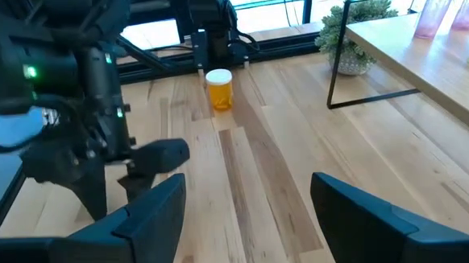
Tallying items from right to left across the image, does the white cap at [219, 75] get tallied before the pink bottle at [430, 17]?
no
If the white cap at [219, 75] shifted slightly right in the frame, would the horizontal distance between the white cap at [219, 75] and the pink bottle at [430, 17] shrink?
yes
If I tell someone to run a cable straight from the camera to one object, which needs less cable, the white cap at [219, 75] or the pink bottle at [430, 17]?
the pink bottle
